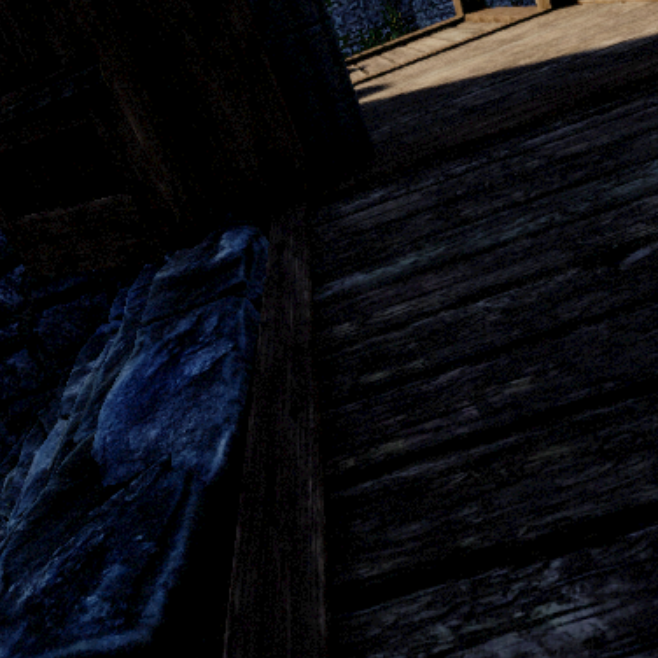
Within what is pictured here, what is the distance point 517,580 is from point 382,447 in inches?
13.9

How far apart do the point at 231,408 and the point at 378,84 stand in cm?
397

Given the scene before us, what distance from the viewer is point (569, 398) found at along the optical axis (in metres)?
1.08

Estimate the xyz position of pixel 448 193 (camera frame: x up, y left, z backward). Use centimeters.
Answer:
(52, -46, -208)

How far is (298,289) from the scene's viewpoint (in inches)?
69.7

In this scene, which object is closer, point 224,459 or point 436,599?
point 436,599

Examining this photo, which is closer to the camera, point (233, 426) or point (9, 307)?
point (233, 426)

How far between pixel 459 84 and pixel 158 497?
10.7 ft

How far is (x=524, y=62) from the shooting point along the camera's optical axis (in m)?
3.46

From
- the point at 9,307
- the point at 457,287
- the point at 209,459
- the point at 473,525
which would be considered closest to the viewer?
the point at 473,525

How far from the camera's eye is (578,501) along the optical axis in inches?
36.0

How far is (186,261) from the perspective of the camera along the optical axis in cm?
234

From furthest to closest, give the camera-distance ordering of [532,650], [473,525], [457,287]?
[457,287]
[473,525]
[532,650]

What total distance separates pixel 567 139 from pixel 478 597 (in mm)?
1832

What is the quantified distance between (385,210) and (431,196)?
0.18m

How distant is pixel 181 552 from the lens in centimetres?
122

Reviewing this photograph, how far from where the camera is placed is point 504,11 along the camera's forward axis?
20.4 feet

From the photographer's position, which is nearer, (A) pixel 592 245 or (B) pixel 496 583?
(B) pixel 496 583

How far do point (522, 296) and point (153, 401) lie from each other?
105cm

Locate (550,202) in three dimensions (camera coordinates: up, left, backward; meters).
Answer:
(0.41, -0.70, -1.74)

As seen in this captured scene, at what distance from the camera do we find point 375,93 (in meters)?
4.33

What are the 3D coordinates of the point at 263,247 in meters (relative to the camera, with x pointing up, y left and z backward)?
(0.35, 0.27, -2.29)

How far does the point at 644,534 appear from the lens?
841 millimetres
